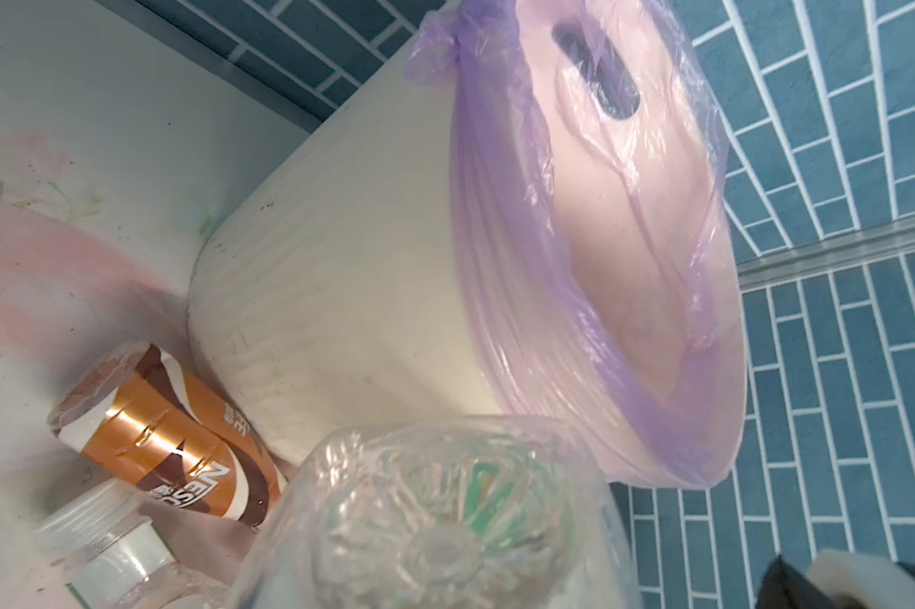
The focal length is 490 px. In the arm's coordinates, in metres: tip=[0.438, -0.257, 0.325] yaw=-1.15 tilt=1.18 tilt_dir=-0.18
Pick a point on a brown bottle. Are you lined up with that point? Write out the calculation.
Brown bottle: pixel (172, 447)
Going straight down, the gripper lands at: (59, 555)
Offset right in the picture ~ 0.027 m
Offset up in the picture ~ 0.049 m
Picture right, in the arm's axes = (cos(yaw), sin(yaw)) = (cos(-1.15), sin(-1.15)) = (0.408, -0.913)
Picture up, in the arm's axes = (-sin(yaw), cos(yaw)) = (0.913, 0.408)
Move = offset right * picture right + offset up * picture up = 0.027 * (0.408, -0.913) + 0.049 * (0.913, 0.408) = (0.056, -0.005) m
New position = tip + move = (0.438, -0.257) + (0.056, -0.005) = (0.494, -0.262) m
Distance to move = sqrt(0.056**2 + (-0.005)**2) = 0.056 m
Lined up (within 0.02 m)? 0.056 >= 0.02, so no
